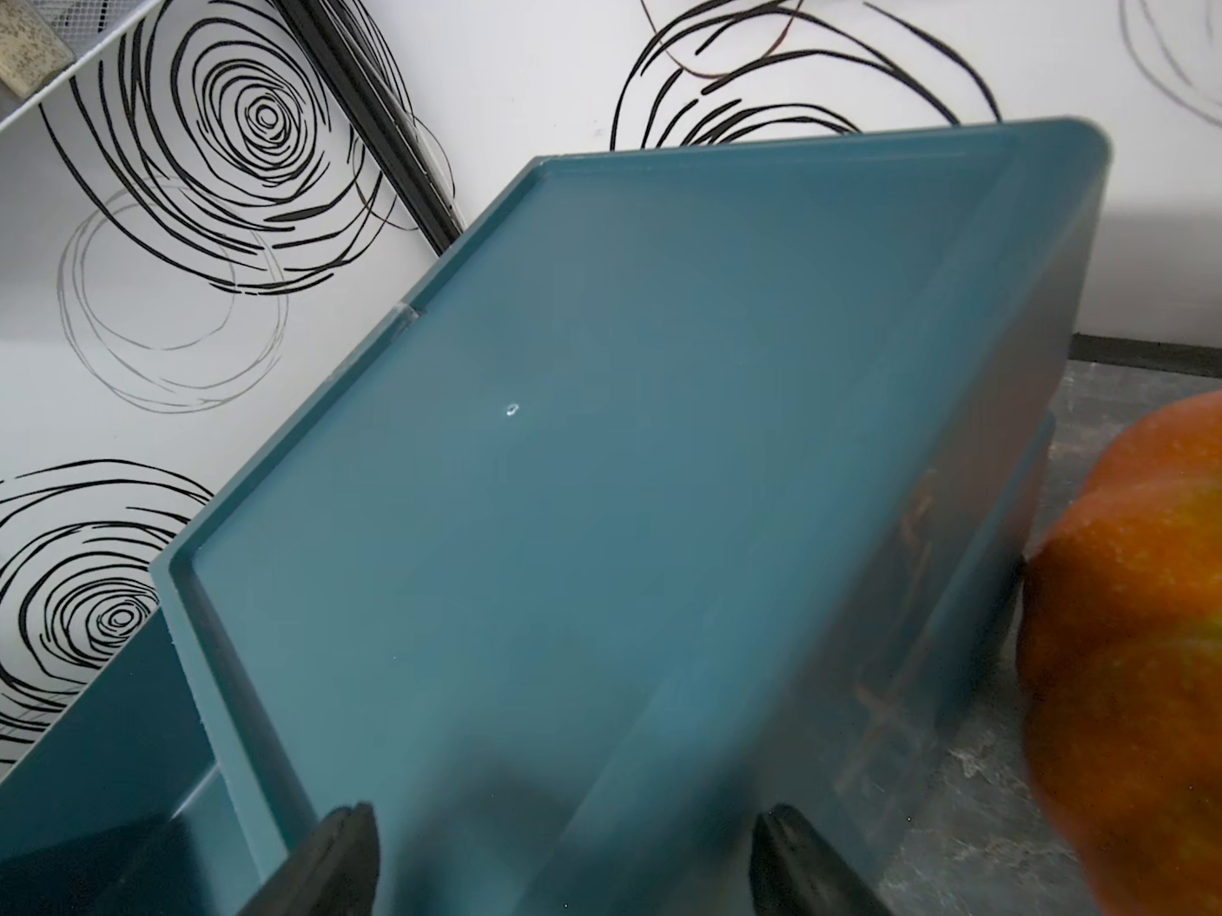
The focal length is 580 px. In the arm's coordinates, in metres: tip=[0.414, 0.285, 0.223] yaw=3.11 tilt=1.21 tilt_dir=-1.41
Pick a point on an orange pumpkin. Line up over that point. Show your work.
Orange pumpkin: pixel (1215, 655)
Going straight down, the gripper lands at: (567, 833)
Offset right in the picture: about 0.132 m
Offset up in the picture: about 0.045 m
Picture right, in the arm's axes = (cos(yaw), sin(yaw)) = (cos(3.11), sin(3.11)) = (-1.000, 0.032)
Picture up, in the arm's axes = (-sin(yaw), cos(yaw)) = (-0.032, -1.000)
Move = offset right * picture right + offset up * picture up = 0.132 * (-1.000, 0.032) + 0.045 * (-0.032, -1.000) = (-0.133, -0.041) m
Target = tip + move = (0.414, 0.285) + (-0.133, -0.041) = (0.281, 0.244) m
Distance to move = sqrt((-0.133)^2 + (-0.041)^2) = 0.139 m
Lined up before the move (within 0.02 m)? 0.139 >= 0.02, so no
